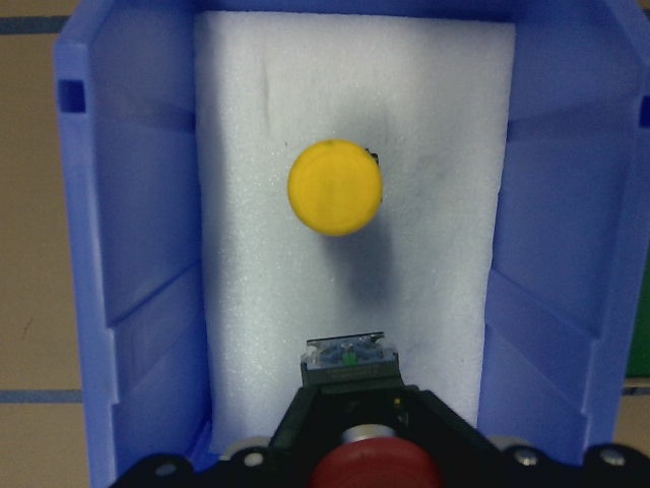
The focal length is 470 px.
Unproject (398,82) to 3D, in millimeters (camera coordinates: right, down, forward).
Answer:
(38, -88, 254)

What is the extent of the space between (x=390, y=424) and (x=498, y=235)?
0.502ft

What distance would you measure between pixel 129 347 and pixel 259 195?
11.1 centimetres

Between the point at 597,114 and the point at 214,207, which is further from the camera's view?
the point at 214,207

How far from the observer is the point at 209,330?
0.28m

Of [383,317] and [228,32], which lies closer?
[228,32]

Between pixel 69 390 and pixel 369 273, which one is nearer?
pixel 369 273

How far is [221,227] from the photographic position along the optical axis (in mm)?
266

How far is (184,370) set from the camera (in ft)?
0.82

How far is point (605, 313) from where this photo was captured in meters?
0.17

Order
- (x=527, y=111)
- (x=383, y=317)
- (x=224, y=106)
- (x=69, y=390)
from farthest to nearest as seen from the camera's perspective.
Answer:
1. (x=69, y=390)
2. (x=383, y=317)
3. (x=224, y=106)
4. (x=527, y=111)

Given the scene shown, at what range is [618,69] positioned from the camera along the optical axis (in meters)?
0.16

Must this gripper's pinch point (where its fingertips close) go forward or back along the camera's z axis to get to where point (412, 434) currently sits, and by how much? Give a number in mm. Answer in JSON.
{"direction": "back", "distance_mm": 19}

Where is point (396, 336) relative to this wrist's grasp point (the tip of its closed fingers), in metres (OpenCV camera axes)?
(0.028, -0.004, 0.119)

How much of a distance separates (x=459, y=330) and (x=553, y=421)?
84mm

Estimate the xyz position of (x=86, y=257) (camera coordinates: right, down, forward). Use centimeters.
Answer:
(-8.5, 0.4, 16.6)

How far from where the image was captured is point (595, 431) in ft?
0.58

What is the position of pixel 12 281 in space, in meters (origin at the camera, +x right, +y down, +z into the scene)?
(-0.205, 0.023, 0.306)

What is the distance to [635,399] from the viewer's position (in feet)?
1.07

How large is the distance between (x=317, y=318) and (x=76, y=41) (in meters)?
0.18

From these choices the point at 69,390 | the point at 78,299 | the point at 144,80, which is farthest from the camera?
the point at 69,390

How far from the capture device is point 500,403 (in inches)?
10.18

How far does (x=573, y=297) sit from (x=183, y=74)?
0.683 ft

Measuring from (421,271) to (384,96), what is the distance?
10.0cm

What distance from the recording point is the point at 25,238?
30.0cm

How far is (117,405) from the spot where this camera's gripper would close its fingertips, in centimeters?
9.6

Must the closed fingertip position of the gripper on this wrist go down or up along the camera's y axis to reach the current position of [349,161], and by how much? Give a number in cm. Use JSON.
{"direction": "up", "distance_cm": 9.1}
